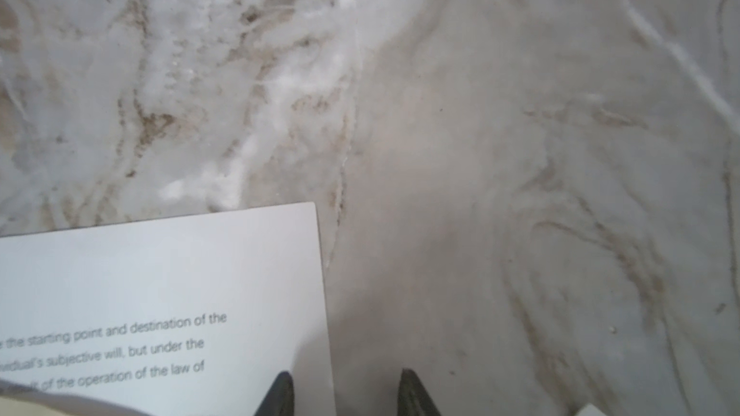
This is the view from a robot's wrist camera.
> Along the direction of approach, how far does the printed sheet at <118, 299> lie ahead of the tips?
0.6 inches or so.
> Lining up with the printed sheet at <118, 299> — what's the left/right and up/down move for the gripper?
Shift it 2.7 inches to the left and 0.7 inches up.
